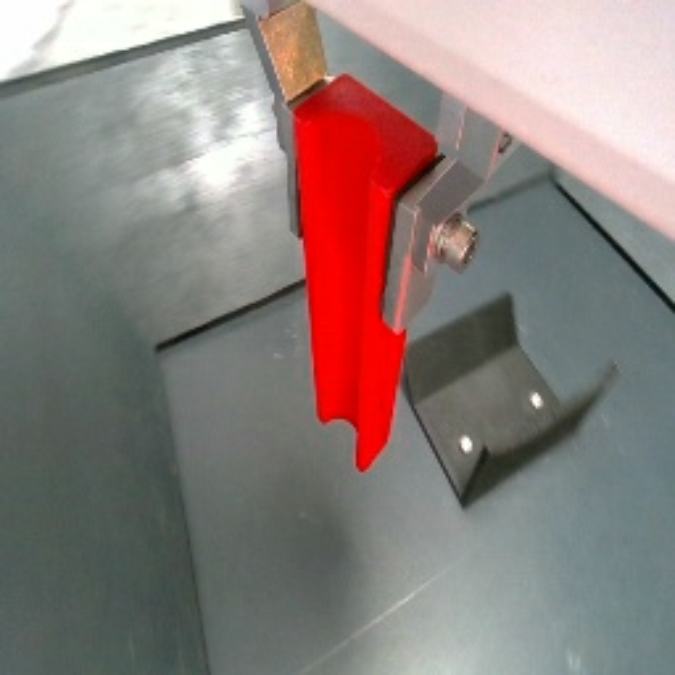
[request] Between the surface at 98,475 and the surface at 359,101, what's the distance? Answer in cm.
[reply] 26.6 centimetres.
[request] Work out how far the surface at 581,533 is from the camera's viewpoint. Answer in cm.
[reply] 32.0 centimetres.
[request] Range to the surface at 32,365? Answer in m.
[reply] 0.294 metres.
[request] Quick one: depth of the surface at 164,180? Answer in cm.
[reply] 39.5 centimetres.
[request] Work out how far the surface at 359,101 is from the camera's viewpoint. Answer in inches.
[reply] 5.3 inches.
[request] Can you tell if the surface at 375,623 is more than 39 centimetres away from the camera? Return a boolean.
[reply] False
